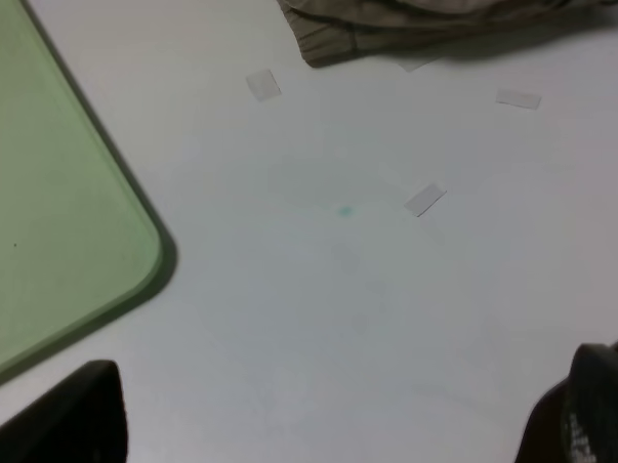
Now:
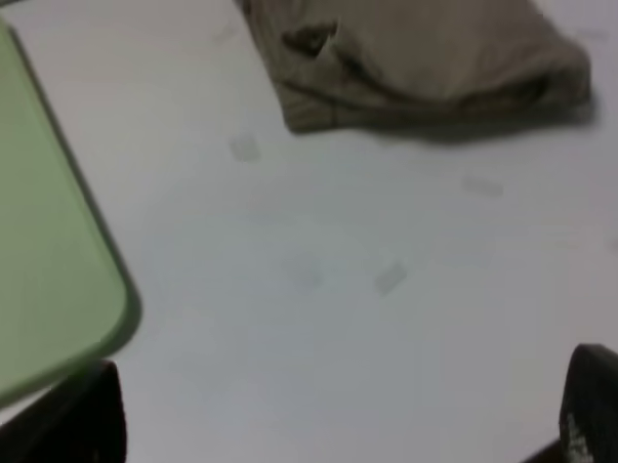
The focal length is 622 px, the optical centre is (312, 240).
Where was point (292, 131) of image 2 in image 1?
[311, 64]
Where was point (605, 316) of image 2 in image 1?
out of view
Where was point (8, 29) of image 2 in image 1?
out of view
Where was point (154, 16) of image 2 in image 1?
out of view
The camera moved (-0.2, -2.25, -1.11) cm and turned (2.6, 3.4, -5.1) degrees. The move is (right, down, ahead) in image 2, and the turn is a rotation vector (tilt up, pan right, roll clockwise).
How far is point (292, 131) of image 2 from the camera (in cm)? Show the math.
Match in image 1: (311, 64)
Lens distortion: small
Corrected for the turn = (311, 64) rotated by (-2.6, -3.4, 5.1) degrees = (289, 93)
Parallax in y = 93 - 131 = -38 px
Pixels from centre = 93 - 240 = -147 px
Depth = (focal length × move down - pixels from centre × move ahead) / parallax = (622 × (-2.25) - (-147) × (-1.11)) / (-38) = (-1399.5 - 163.17) / (-38) = -1562.67 / (-38) = 41.1 cm
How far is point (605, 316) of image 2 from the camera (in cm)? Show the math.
Match in image 1: out of view, so can't triangulate
Depth ≈ 34.3 cm
